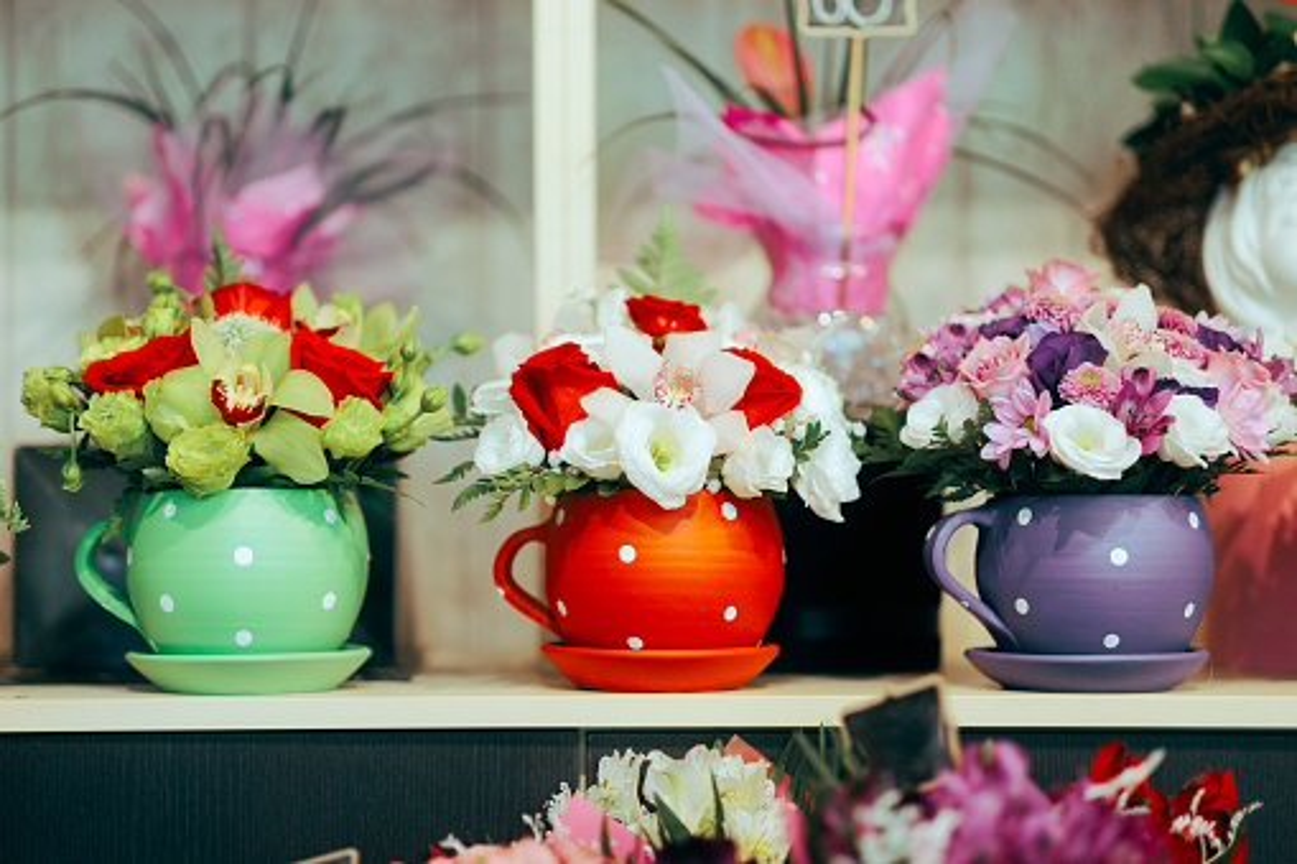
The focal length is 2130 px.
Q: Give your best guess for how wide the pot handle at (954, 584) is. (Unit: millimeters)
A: Roughly 47 millimeters
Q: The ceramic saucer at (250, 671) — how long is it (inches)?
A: Roughly 5.1 inches
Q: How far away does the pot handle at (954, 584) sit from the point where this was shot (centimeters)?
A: Roughly 124.5 centimeters
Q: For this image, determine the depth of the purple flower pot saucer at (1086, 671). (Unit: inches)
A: Roughly 47.7 inches
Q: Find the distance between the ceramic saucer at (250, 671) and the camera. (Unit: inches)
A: Roughly 47.3 inches
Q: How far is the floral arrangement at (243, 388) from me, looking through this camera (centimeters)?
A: Roughly 119.8 centimeters
